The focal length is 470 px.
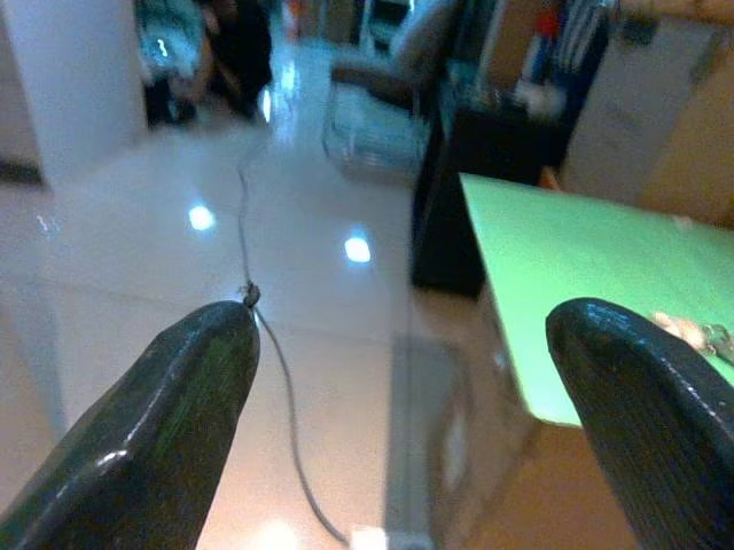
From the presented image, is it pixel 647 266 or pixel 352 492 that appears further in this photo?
pixel 352 492

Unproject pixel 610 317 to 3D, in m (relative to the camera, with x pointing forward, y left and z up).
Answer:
(0.084, -0.043, -0.007)

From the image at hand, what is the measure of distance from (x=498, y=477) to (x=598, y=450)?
0.531 meters

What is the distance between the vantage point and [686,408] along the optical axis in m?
0.063

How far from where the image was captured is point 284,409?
3.072ft

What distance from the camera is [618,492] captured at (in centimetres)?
8.0

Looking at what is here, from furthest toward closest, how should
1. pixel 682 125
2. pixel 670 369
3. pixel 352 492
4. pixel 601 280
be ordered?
1. pixel 352 492
2. pixel 682 125
3. pixel 601 280
4. pixel 670 369

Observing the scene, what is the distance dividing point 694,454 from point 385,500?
2.869ft

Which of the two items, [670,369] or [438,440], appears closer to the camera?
[670,369]

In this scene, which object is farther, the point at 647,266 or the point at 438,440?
the point at 438,440

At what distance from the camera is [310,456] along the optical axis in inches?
34.45

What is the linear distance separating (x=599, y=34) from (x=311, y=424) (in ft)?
3.453

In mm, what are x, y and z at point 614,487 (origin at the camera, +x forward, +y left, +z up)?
(82, -43, -37)

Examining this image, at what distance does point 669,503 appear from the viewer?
0.067m

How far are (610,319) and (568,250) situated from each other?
511 mm

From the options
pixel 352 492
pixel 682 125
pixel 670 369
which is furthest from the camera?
pixel 352 492

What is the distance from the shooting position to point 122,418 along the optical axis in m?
0.061

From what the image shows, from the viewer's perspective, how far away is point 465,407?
0.762 meters

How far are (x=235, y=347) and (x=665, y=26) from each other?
934 millimetres

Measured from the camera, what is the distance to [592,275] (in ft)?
1.676

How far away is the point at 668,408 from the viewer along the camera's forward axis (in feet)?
0.215

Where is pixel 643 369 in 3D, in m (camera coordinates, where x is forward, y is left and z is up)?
(0.071, -0.042, -0.014)

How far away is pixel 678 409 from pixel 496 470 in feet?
1.849
